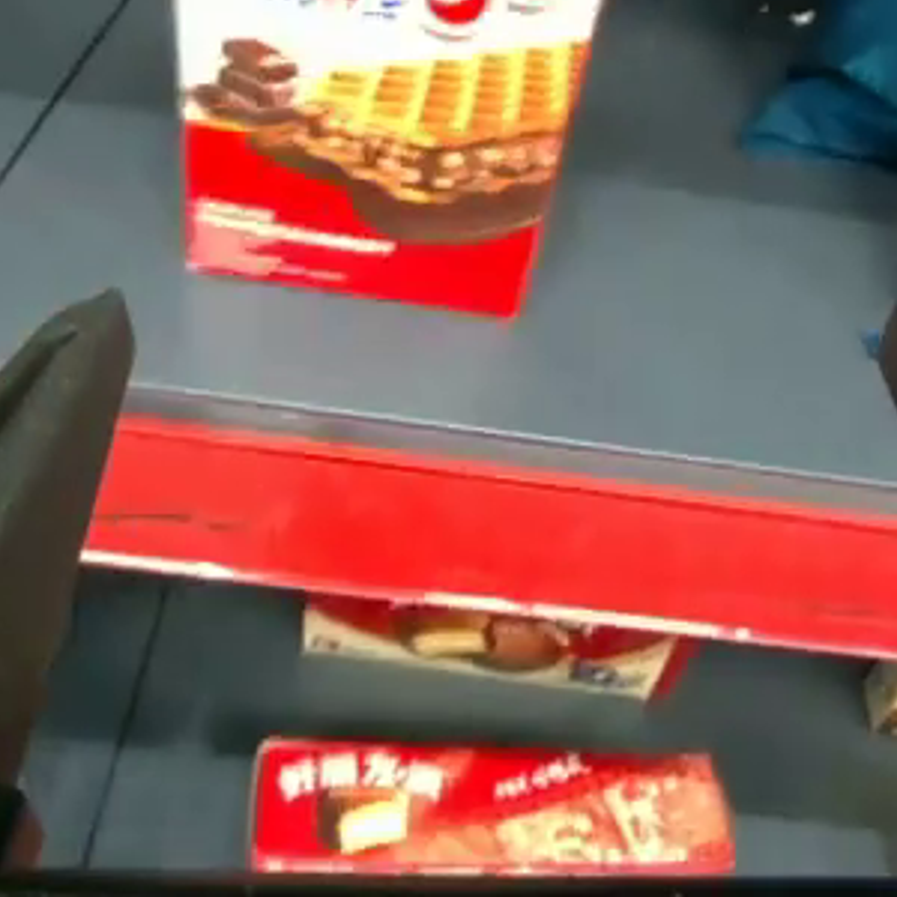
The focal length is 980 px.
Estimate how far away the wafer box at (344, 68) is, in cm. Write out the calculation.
True size: about 9.8 cm
Opposite edges: (177, 68), (584, 68)
Apparent size = 584 - 177 = 407 px
Distance from the camera = focal length * true size / apparent size = 980 * 9.8 / 407 = 23.6 cm
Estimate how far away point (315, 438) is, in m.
0.249
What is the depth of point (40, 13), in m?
0.381
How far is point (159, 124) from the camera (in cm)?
33.5
